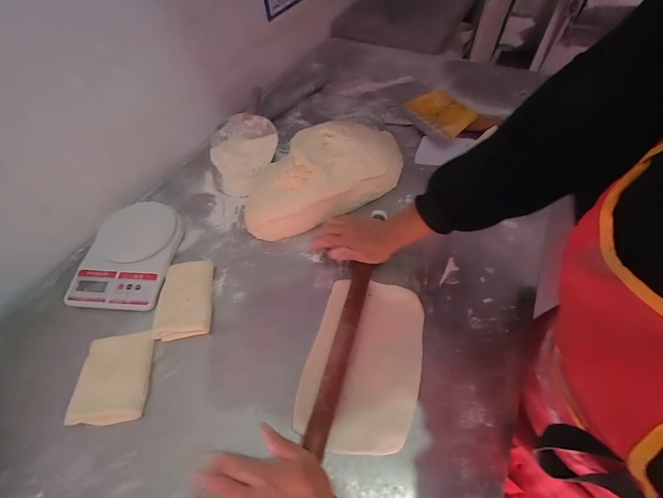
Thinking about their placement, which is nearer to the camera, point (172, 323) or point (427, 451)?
point (427, 451)

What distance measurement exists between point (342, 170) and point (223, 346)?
1.253 feet

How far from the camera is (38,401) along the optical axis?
428 mm

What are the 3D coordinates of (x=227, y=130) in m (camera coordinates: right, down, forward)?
(-0.247, -0.279, 0.689)

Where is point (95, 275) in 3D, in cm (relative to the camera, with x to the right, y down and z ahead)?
(-41.3, 4.6, 50.9)

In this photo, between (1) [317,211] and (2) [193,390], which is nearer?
(2) [193,390]

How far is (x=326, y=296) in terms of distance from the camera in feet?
1.63

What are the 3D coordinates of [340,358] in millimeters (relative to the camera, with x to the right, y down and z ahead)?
(13, 153, 407)

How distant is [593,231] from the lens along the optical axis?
232mm

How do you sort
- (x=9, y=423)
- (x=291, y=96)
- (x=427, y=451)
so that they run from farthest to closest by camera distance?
(x=291, y=96) > (x=9, y=423) > (x=427, y=451)

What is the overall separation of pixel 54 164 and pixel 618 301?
97.6 centimetres

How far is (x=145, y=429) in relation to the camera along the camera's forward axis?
15.45 inches

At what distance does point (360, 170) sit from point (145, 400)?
1.697 feet

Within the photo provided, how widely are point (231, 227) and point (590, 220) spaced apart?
0.55 meters

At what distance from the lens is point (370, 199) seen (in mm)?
608

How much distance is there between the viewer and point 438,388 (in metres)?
0.41

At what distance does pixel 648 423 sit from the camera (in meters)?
0.18

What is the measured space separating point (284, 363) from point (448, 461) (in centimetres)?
24.8

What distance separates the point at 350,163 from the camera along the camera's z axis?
1.920 feet

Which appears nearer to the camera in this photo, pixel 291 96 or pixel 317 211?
pixel 317 211

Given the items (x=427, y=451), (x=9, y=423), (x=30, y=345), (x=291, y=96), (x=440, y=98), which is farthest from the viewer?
(x=291, y=96)

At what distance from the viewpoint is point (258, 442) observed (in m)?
0.38

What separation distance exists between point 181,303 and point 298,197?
0.27m
